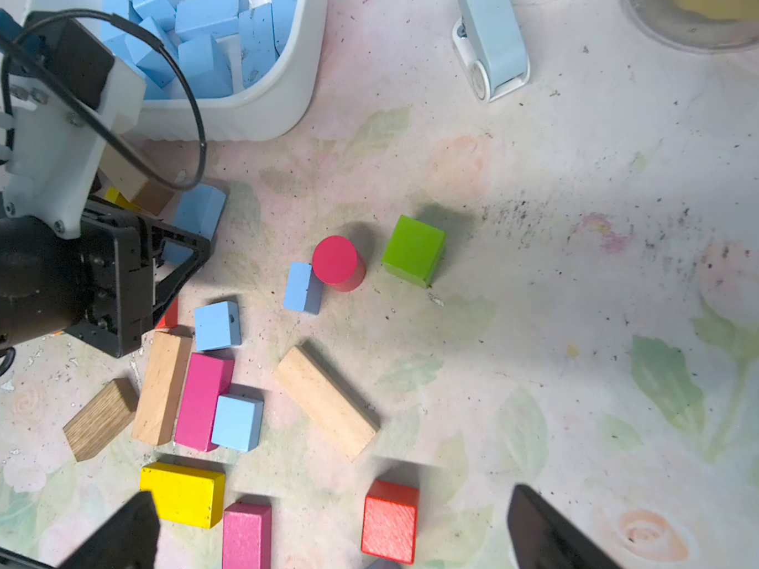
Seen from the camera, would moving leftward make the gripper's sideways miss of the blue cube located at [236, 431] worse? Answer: No.
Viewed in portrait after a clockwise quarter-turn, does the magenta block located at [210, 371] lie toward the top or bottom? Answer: Top.
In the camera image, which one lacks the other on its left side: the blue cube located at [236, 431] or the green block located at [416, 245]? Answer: The blue cube.
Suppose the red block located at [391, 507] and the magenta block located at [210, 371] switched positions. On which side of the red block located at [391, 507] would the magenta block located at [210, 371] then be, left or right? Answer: Right.
